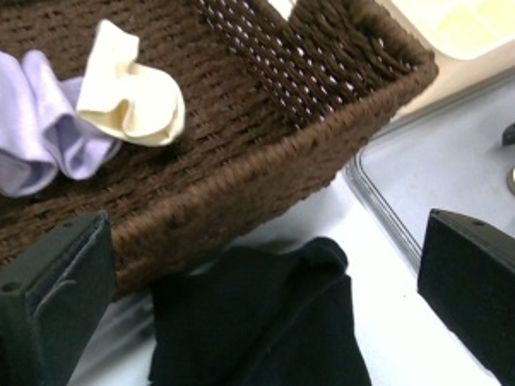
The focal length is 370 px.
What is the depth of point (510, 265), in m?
0.069
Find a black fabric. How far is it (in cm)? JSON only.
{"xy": [254, 320], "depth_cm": 21.4}
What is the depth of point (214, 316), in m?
0.212
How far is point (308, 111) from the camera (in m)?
0.264
